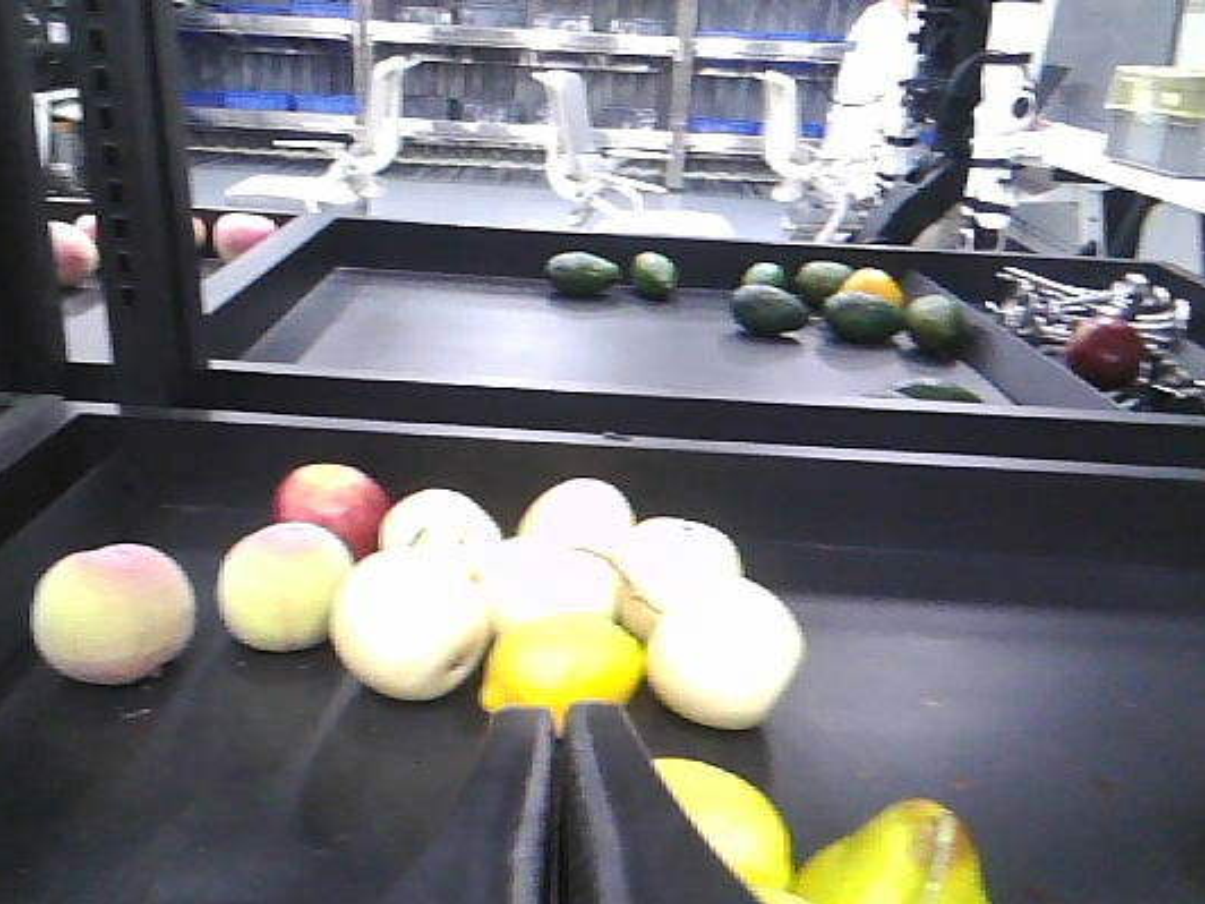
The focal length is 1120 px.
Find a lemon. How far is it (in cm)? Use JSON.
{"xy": [565, 658], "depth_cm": 57.3}
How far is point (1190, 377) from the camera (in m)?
1.172
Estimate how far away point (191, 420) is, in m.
0.818
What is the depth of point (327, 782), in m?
0.555
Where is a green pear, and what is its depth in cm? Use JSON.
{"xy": [911, 859], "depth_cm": 41.0}
